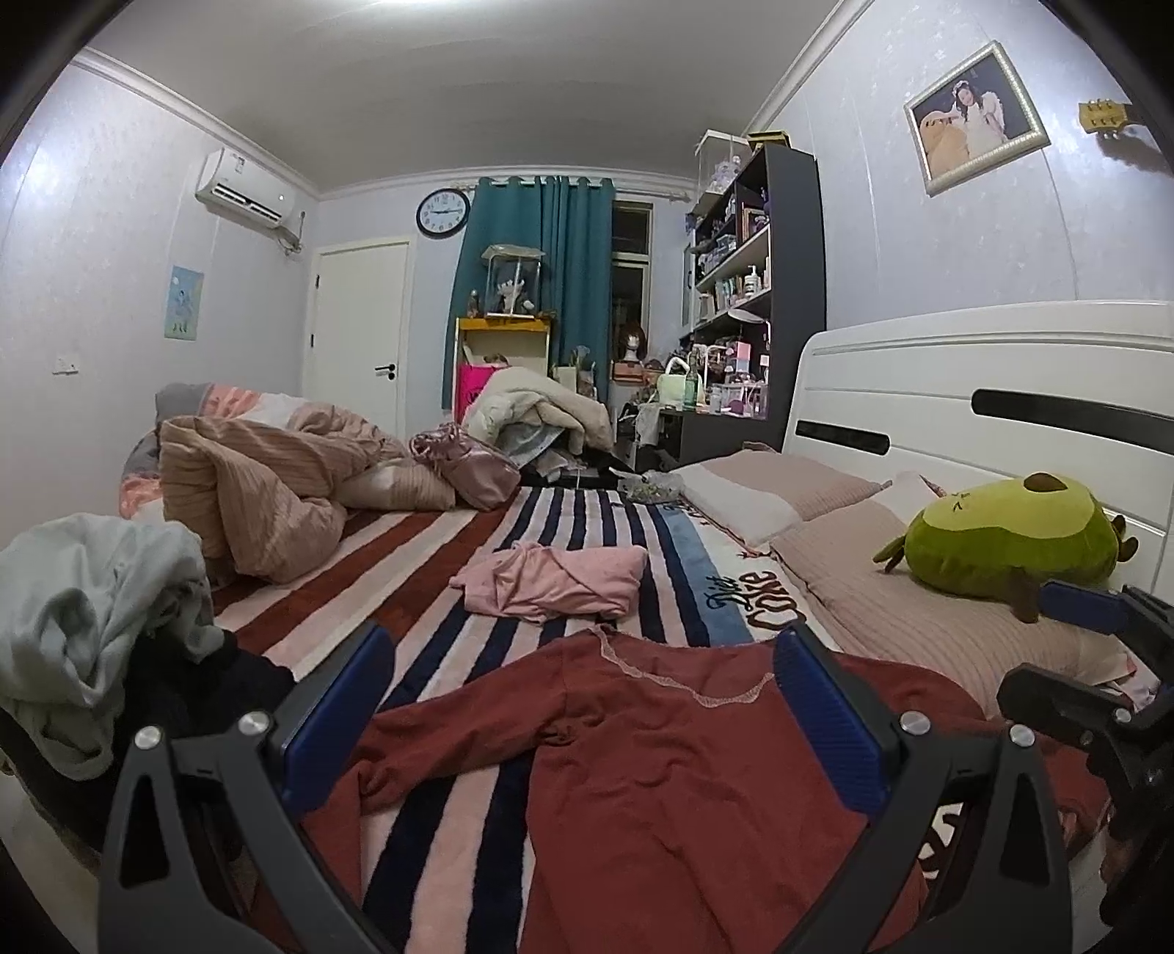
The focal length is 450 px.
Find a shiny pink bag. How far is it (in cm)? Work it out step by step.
Pixel: (467, 463)
Endpoints: (424, 432), (509, 498)
Size in pixels = √((509 − 424)² + (498 − 432)²) = 108 px
Real size ≈ 28.7 cm
Depth = focal length × real size / size in pixels = 450 × 28.7 / 108 = 119.6 cm
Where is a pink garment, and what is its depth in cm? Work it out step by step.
Pixel: (555, 580)
Endpoints: (450, 580), (640, 585)
Size in pixels = √((640 − 450)² + (585 − 580)²) = 190 px
Real size ≈ 30.3 cm
Depth = focal length × real size / size in pixels = 450 × 30.3 / 190 = 71.8 cm
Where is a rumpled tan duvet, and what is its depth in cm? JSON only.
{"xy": [279, 485], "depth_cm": 64.1}
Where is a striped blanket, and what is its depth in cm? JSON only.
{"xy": [441, 580], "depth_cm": 72.4}
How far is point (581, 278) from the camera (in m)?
2.814
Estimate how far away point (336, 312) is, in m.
2.867
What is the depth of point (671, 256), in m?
2.896
